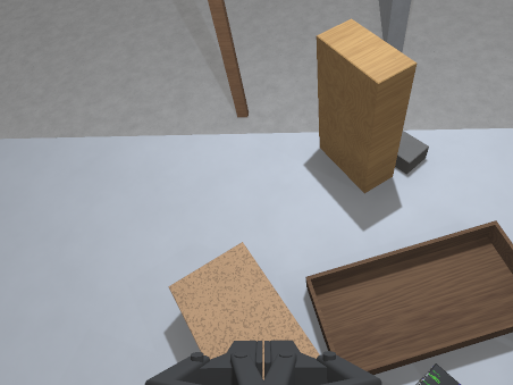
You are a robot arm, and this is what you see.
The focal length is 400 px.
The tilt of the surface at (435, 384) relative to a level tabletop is 0 deg.
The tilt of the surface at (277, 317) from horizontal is 0 deg.
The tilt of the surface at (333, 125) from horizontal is 90 deg.
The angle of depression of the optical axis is 53 deg.
